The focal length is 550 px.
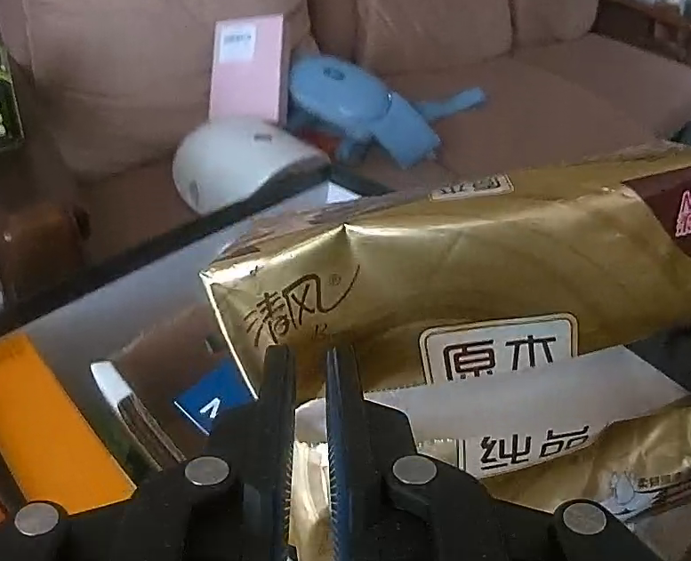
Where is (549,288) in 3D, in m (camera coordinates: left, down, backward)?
(-0.041, 0.002, -0.107)

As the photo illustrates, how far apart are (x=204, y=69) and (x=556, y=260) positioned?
2.626 feet

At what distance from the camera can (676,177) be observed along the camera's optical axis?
9.9 centimetres

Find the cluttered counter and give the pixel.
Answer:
[99,355]

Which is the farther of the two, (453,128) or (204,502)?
(453,128)

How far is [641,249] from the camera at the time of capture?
0.339 ft

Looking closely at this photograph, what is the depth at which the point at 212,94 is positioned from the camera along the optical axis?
2.580ft

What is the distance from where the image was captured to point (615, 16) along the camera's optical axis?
1.64 m

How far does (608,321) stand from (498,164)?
83.0 cm

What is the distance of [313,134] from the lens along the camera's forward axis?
0.87 m

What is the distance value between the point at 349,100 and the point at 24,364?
2.186 ft

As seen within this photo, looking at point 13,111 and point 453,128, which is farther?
point 453,128

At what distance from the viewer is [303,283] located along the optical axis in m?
0.11

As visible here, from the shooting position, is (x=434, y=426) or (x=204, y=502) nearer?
(x=204, y=502)

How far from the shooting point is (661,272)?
105mm

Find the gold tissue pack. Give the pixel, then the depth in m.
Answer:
[490,275], 0.107 m

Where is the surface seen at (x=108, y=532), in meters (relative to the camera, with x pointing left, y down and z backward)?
(0.034, 0.039, -0.070)

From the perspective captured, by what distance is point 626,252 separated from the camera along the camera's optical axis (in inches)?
4.08
